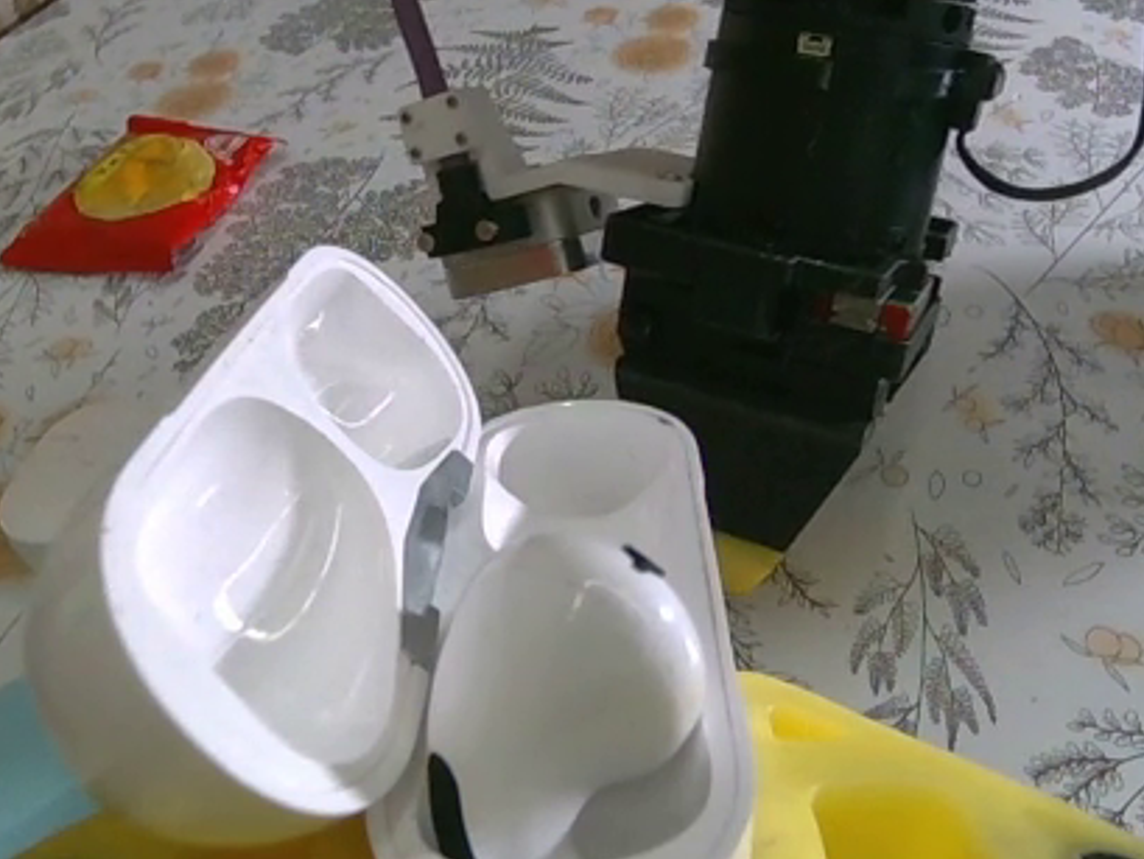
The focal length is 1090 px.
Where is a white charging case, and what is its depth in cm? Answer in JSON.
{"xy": [244, 602], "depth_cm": 7.3}
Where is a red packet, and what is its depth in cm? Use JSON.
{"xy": [149, 197], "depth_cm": 46.3}
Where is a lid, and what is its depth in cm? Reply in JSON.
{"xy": [275, 521], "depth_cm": 8.0}
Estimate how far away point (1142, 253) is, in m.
0.40
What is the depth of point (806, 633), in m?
0.29
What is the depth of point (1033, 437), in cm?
33.7
